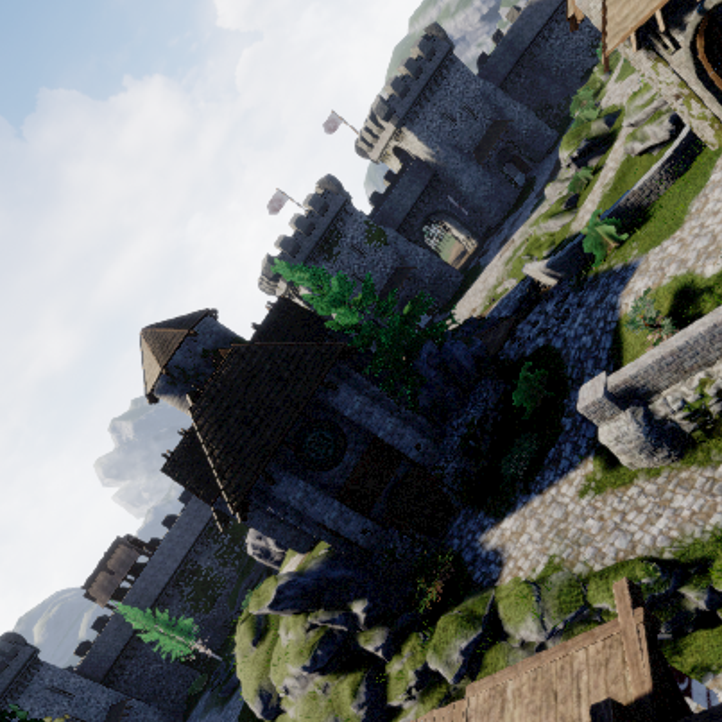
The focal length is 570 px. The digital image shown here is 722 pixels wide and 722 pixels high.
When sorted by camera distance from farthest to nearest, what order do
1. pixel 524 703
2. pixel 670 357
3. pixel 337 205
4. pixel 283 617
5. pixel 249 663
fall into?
1. pixel 337 205
2. pixel 249 663
3. pixel 283 617
4. pixel 670 357
5. pixel 524 703

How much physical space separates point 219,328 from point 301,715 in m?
21.0

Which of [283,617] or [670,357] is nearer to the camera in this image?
[670,357]

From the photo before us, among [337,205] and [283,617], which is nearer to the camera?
[283,617]

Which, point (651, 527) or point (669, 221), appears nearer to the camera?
point (651, 527)

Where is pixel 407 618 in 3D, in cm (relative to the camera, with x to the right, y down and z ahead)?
(165, 917, 1937)

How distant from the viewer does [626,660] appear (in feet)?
24.0

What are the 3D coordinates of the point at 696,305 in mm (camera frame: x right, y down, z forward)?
(9086, -1508, 14773)

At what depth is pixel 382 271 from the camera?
61055 millimetres

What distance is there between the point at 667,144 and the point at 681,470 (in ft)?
63.4

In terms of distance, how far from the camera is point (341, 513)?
69.4ft

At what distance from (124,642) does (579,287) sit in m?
56.6

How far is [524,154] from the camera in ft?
212

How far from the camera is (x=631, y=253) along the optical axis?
1914cm

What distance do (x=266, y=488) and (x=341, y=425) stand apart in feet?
11.6

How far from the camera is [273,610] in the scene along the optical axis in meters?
20.7

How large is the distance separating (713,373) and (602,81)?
45.7 metres

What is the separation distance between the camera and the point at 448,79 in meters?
63.4

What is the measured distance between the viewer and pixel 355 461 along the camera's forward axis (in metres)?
21.7

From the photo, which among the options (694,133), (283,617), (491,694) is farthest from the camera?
(283,617)

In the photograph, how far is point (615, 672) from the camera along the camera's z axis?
24.1 ft

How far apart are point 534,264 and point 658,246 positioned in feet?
26.6

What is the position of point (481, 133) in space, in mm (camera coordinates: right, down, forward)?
(13262, -24194, 63904)
